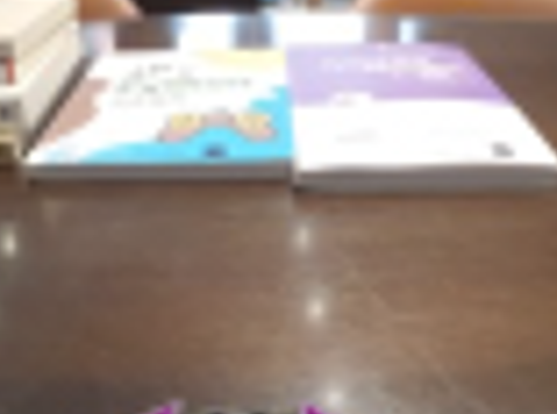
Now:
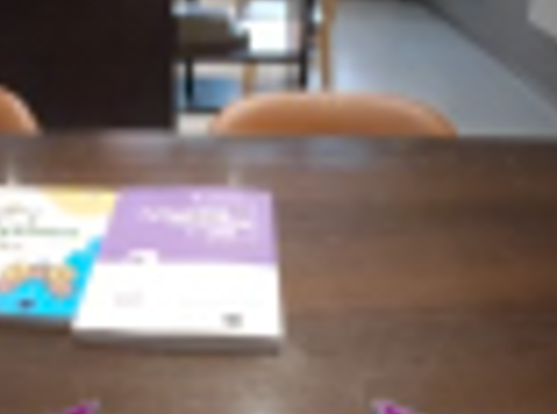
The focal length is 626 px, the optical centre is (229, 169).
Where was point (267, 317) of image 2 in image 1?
[538, 148]
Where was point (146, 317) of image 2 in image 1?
[392, 152]
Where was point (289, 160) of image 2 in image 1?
[454, 30]
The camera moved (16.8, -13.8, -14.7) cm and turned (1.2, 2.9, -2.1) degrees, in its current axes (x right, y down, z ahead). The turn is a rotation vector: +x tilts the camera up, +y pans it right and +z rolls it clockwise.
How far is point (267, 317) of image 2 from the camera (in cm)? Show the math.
In image 1: (538, 148)
Lens distortion: too large to triangulate
Estimated depth ≈ 57.7 cm
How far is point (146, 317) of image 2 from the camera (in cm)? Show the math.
In image 1: (392, 152)
Lens distortion: small
Corrected for the turn = (392, 152) rotated by (-1.2, -2.9, 2.1) degrees = (359, 171)
Shift in x = 359 − 146 = 213 px
Pixels from centre = 359 − 229 = 130 px
Depth = (focal length × move right − pixels from centre × move ahead) ÷ shift = (626 × 16.8 − 130 × (-14.7)) ÷ 213 = (10516.8 − (-1911)) ÷ 213 = 12427.8 ÷ 213 = 58.3 cm
